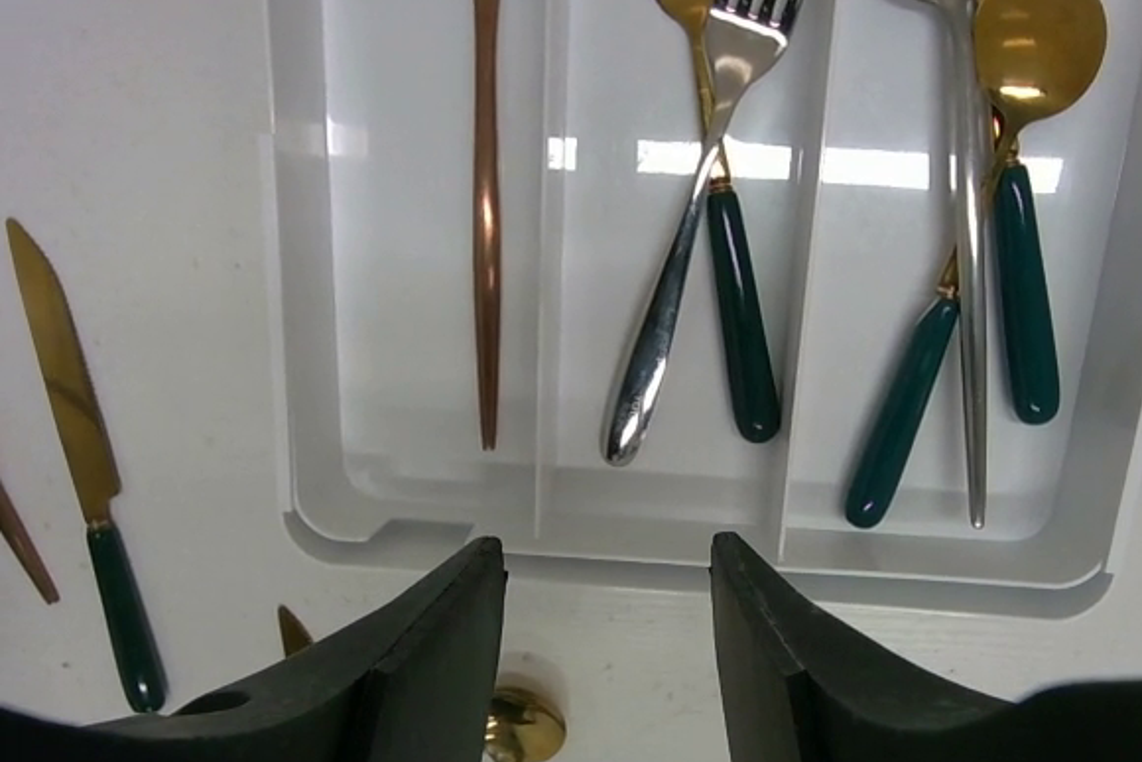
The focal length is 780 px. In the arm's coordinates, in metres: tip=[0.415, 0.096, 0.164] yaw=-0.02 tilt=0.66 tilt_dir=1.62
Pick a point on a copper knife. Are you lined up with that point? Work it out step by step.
Copper knife: pixel (485, 209)
Spot straight below the gripper: (640, 427)
Offset right in the picture ≈ -0.050 m
Offset up in the picture ≈ 0.074 m
Picture right, in the arm's axes = (cos(yaw), sin(yaw)) = (cos(-0.02), sin(-0.02)) = (1.000, -0.020)
Picture up, in the arm's axes = (-sin(yaw), cos(yaw)) = (0.020, 1.000)
Move = offset right · picture right + offset up · picture up = -0.050 · (1.000, -0.020) + 0.074 · (0.020, 1.000) = (-0.049, 0.075) m
New position = tip + move = (0.415, 0.096) + (-0.049, 0.075) = (0.366, 0.171) m
Length of the move = √((-0.049)² + 0.075²) = 0.090 m
Lined up (within 0.02 m)? 0.090 ≥ 0.02, so no
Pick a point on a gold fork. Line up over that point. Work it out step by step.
Gold fork: pixel (739, 308)
Spot straight below the gripper: (640, 427)
Offset right in the picture ≈ 0.033 m
Offset up in the picture ≈ 0.042 m
Picture right, in the arm's axes = (cos(yaw), sin(yaw)) = (cos(-0.02), sin(-0.02)) = (1.000, -0.020)
Picture up, in the arm's axes = (-sin(yaw), cos(yaw)) = (0.020, 1.000)
Move = offset right · picture right + offset up · picture up = 0.033 · (1.000, -0.020) + 0.042 · (0.020, 1.000) = (0.034, 0.041) m
New position = tip + move = (0.415, 0.096) + (0.034, 0.041) = (0.449, 0.137) m
Length of the move = √(0.034² + 0.041²) = 0.053 m
Lined up already (within 0.02 m)? 0.053 ≥ 0.02, so no
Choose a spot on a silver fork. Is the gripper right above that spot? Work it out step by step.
Silver fork: pixel (678, 268)
Spot straight below the gripper: (640, 427)
Offset right in the picture ≈ 0.013 m
Offset up in the picture ≈ 0.054 m
Picture right, in the arm's axes = (cos(yaw), sin(yaw)) = (cos(-0.02), sin(-0.02)) = (1.000, -0.020)
Picture up, in the arm's axes = (-sin(yaw), cos(yaw)) = (0.020, 1.000)
Move = offset right · picture right + offset up · picture up = 0.013 · (1.000, -0.020) + 0.054 · (0.020, 1.000) = (0.014, 0.054) m
New position = tip + move = (0.415, 0.096) + (0.014, 0.054) = (0.429, 0.150) m
Length of the move = √(0.014² + 0.054²) = 0.056 m
Lined up (within 0.02 m)? 0.056 ≥ 0.02, so no
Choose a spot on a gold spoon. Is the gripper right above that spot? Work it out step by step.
Gold spoon: pixel (1024, 268)
Spot straight below the gripper: (640, 427)
Offset right in the picture ≈ 0.123 m
Offset up in the picture ≈ 0.053 m
Picture right, in the arm's axes = (cos(yaw), sin(yaw)) = (cos(-0.02), sin(-0.02)) = (1.000, -0.020)
Picture up, in the arm's axes = (-sin(yaw), cos(yaw)) = (0.020, 1.000)
Move = offset right · picture right + offset up · picture up = 0.123 · (1.000, -0.020) + 0.053 · (0.020, 1.000) = (0.124, 0.051) m
New position = tip + move = (0.415, 0.096) + (0.124, 0.051) = (0.539, 0.147) m
Length of the move = √(0.124² + 0.051²) = 0.134 m
Lined up (within 0.02 m)? 0.134 ≥ 0.02, so no
